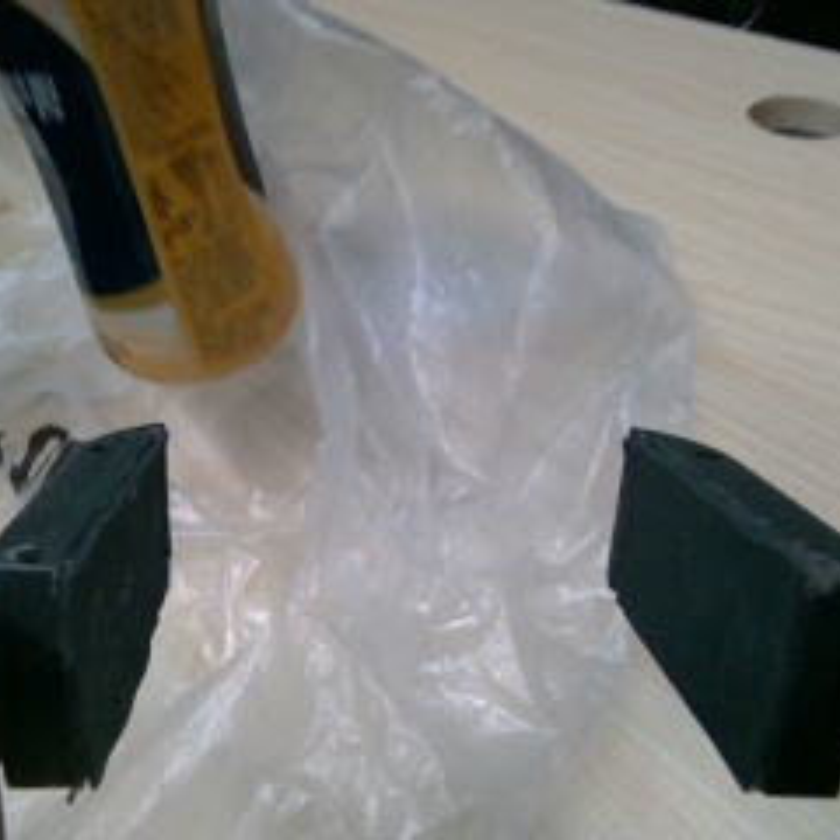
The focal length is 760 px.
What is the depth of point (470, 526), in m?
0.216
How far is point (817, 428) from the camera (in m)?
0.240
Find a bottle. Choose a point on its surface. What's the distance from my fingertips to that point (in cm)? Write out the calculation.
Where the fingertips would meet: pixel (377, 464), depth: about 11.2 cm
Bottle: pixel (162, 194), depth: about 17.0 cm
Forward = object depth - fingertip depth = 17.0 - 11.2 = 5.8 cm
Right of the fingertips: about -4.3 cm
Down from the fingertips: about -5.7 cm
Total distance = sqrt(forward^2 + right^2 + down^2) = sqrt(5.8^2 + (-4.3)^2 + (-5.7)^2) = 9.2 cm
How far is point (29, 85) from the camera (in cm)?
15.5
